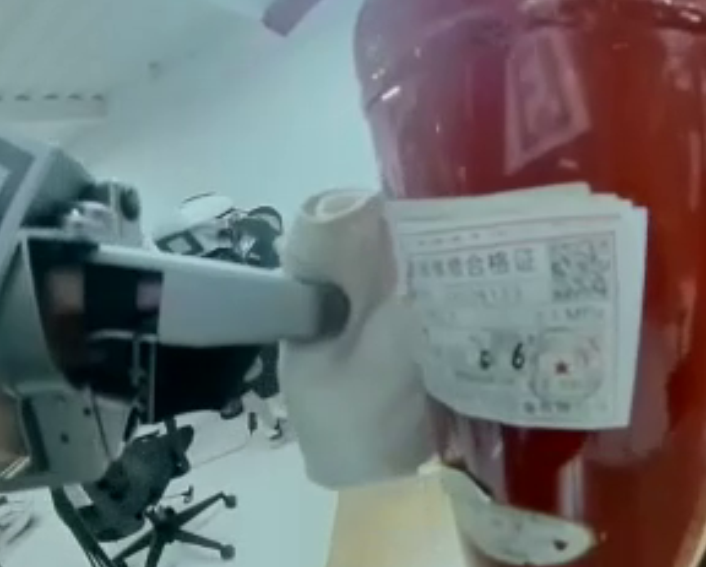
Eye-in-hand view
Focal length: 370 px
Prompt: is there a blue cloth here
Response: no

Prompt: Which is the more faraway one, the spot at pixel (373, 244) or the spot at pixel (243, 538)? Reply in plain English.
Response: Checking the spot at pixel (373, 244) against the spot at pixel (243, 538), the farther from the camera turns out to be the spot at pixel (243, 538).

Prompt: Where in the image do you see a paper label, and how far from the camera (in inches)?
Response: (518, 303), 2.9 inches

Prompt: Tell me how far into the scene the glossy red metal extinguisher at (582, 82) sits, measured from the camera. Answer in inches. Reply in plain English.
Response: The glossy red metal extinguisher at (582, 82) is at a depth of 2.4 inches.

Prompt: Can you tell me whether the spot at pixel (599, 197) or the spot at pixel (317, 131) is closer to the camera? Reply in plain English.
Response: Of the spot at pixel (599, 197) and the spot at pixel (317, 131), the one in front from the camera's view is the spot at pixel (599, 197).

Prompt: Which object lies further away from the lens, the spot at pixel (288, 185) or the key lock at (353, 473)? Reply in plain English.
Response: I'd need a view that shows the key lock, and this one doesn't.

